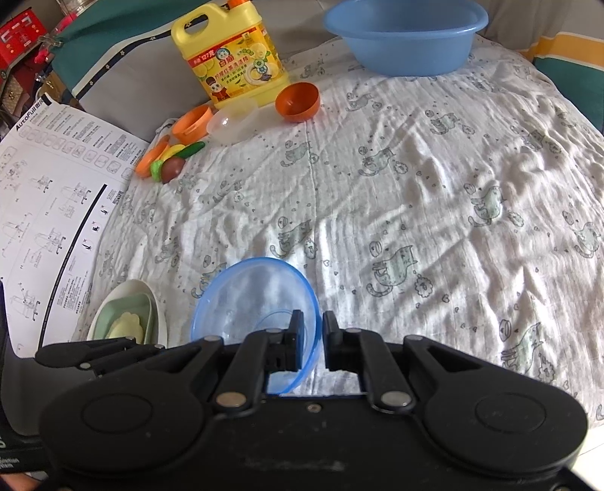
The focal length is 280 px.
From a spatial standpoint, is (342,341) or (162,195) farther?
(162,195)

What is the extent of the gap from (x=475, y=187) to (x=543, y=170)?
0.282 feet

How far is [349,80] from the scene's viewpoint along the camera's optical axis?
397 millimetres

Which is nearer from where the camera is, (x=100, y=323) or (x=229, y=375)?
(x=229, y=375)

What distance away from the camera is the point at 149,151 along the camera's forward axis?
528 millimetres

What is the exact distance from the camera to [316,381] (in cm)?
19.6

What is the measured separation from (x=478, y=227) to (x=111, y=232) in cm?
59.3

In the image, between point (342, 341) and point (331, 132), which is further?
point (331, 132)

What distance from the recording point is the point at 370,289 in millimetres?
221

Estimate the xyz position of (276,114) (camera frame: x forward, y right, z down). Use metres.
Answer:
(0.412, -0.059, -0.216)

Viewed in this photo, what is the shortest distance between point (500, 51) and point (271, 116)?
44.3 centimetres

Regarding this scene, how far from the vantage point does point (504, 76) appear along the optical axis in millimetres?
292

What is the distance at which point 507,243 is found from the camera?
19.0 cm

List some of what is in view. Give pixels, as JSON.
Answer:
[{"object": "clear blue bowl", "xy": [253, 298]}]

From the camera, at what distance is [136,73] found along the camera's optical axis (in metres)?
0.506

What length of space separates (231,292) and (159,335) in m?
0.132

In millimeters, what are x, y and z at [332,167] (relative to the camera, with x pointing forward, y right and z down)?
(311, 22, -94)

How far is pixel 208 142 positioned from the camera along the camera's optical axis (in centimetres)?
45.4
